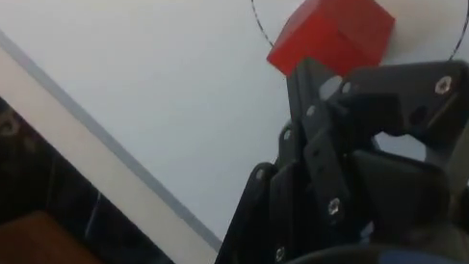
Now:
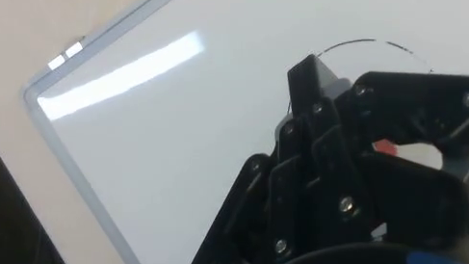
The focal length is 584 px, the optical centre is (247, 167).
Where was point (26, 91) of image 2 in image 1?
out of view
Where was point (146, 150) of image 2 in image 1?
[95, 33]
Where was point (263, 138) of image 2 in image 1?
[226, 12]
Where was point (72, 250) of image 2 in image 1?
[52, 134]
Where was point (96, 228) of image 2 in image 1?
[69, 114]
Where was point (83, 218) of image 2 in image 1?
[51, 104]
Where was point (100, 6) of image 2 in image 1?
out of view
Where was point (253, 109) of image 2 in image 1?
out of view
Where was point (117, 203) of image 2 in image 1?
[81, 90]
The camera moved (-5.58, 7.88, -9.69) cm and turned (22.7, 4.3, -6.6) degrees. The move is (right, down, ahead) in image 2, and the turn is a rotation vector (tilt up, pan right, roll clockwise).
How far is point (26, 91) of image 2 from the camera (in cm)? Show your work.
Match in image 1: out of view, so can't triangulate
Depth by eye ≈ 57.7 cm
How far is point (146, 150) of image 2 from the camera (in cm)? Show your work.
Match in image 1: (95, 33)
Lens distortion: small
With the camera's turn undone = (95, 33) rotated by (-22.7, -4.3, 6.6) degrees = (53, 247)
Parallax in y = 247 - 150 = 97 px
Pixels from centre = 247 - 167 = 80 px
Depth = (focal length * move down - pixels from centre * move ahead) / parallax = (584 * 7.88 - 80 * (-9.69)) / 97 = (4601.92 - (-775.2)) / 97 = 5377.12 / 97 = 55.4 cm
